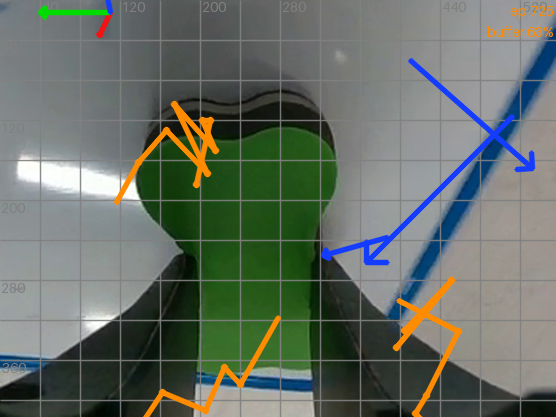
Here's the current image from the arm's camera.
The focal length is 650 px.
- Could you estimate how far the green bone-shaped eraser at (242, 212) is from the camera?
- about 13.3 cm
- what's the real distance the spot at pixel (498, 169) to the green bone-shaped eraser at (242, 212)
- about 7.4 cm
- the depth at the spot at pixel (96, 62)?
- about 13.5 cm
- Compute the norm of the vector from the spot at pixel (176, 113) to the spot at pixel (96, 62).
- about 2.0 cm
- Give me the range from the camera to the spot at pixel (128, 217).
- about 16.5 cm
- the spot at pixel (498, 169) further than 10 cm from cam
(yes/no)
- yes
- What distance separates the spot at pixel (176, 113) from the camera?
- about 13.5 cm
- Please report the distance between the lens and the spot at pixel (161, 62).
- about 13.7 cm
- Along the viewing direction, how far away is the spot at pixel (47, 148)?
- about 14.8 cm
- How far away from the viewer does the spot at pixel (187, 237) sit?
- about 13.7 cm
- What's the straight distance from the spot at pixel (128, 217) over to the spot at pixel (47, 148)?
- about 2.8 cm
